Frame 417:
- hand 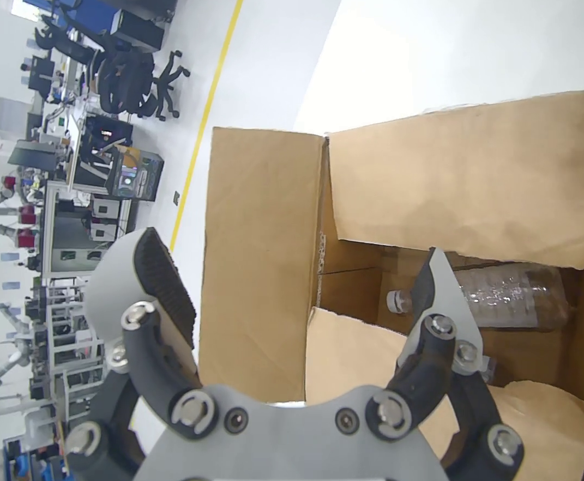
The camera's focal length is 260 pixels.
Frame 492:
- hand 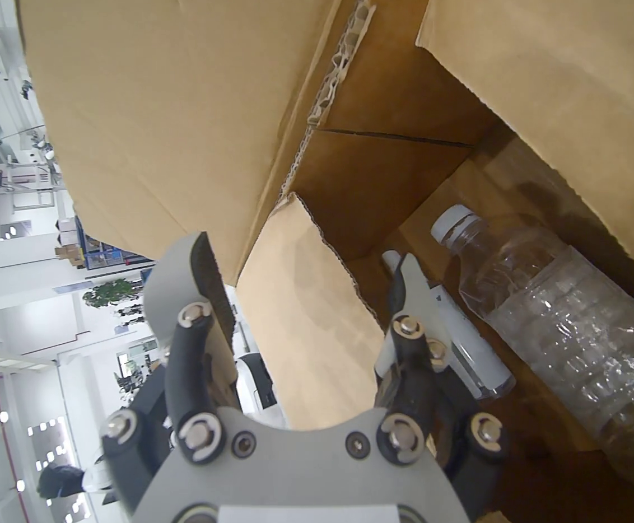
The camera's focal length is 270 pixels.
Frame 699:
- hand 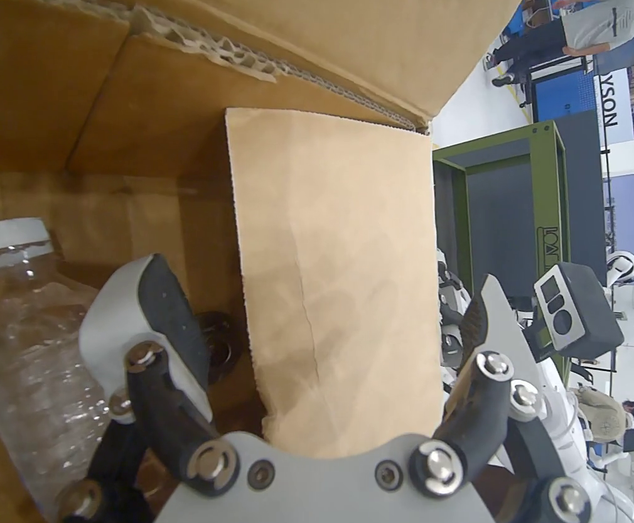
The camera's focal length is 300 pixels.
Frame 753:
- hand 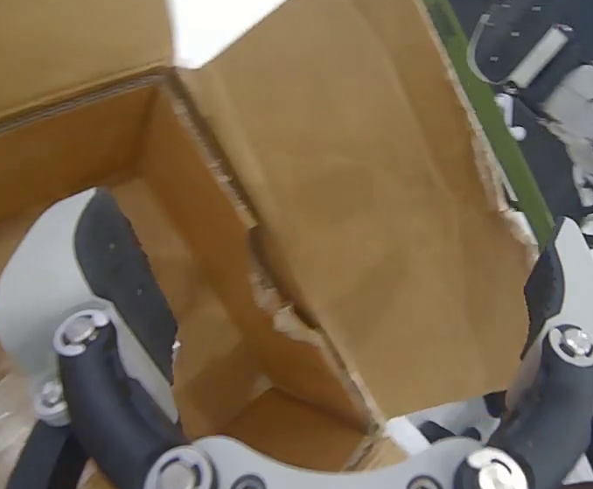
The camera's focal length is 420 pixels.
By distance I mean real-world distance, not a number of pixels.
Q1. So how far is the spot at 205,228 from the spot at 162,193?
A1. roughly 0.066 m

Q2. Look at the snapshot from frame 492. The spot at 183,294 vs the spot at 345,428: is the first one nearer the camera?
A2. no

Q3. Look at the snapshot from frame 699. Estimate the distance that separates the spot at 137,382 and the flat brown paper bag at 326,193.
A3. roughly 0.118 m

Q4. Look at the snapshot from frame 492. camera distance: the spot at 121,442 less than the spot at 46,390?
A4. yes

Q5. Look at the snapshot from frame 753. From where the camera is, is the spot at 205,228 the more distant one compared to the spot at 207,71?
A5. yes

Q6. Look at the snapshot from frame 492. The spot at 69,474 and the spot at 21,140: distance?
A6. roughly 6.253 m

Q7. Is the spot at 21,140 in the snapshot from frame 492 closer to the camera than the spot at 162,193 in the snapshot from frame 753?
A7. no

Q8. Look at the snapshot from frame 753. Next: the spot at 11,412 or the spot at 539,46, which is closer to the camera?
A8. the spot at 539,46

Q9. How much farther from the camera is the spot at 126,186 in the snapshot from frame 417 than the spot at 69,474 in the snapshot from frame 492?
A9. 1.356 m

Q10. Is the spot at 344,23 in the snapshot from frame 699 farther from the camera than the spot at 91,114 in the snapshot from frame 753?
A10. no

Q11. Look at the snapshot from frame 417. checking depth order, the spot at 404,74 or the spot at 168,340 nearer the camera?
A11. the spot at 168,340

